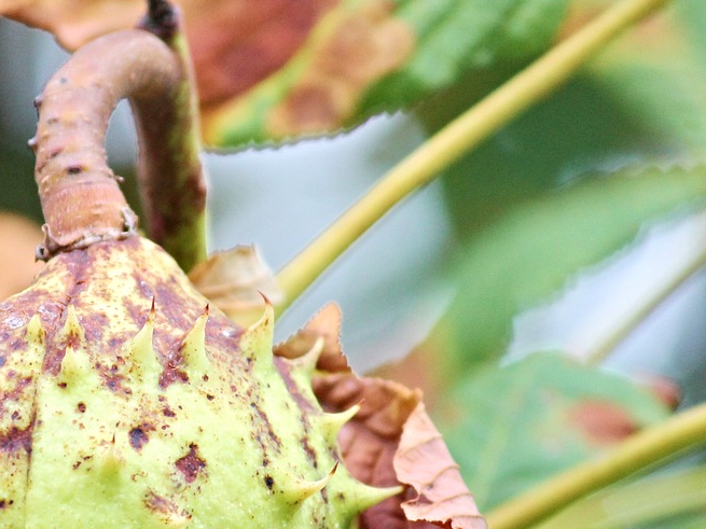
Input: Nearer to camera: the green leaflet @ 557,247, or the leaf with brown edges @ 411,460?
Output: The leaf with brown edges sits closer.
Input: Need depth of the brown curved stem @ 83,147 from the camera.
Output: It's roughly 19.8 cm from the lens.
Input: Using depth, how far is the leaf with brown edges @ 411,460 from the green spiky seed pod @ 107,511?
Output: My estimate is 3.6 cm.
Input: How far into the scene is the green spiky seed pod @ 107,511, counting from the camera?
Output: Depth: 18.0 cm.
